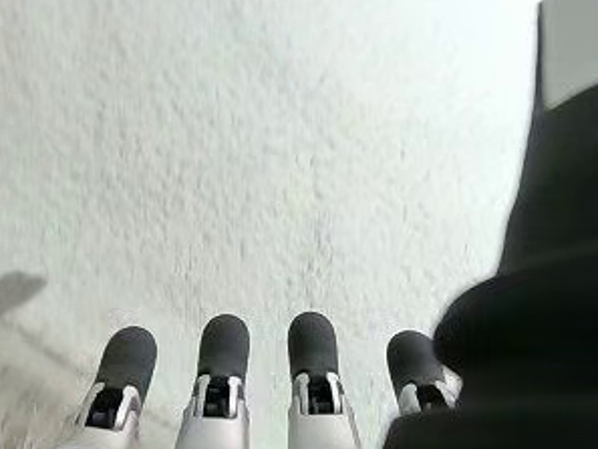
- Quick one: depth of the spot at pixel (496, 196)?
1) 78.0 centimeters 2) 39.4 centimeters
- 2
- Can you measure the spot at pixel (272, 413) to the spot at pixel (353, 381)?
1) 9.9 centimeters 2) 5.2 centimeters
- 2
- If I'm looking through this camera, how far away is the spot at pixel (260, 363)?
1) 69.4 centimeters 2) 35.4 centimeters
- 2
- Give me the range from the camera to the spot at pixel (353, 381).
1) 56.4 centimeters 2) 37.8 centimeters 3) 126.0 centimeters 4) 84.3 centimeters
- 2
- Where along the depth axis is the spot at pixel (268, 345), counting from the camera?
1) 35.1 centimeters 2) 124.8 centimeters 3) 66.1 centimeters 4) 18.6 centimeters
- 1
- What depth would a depth sensor at the camera report for the spot at pixel (272, 413)?
1) 66.3 centimeters 2) 36.5 centimeters
- 2
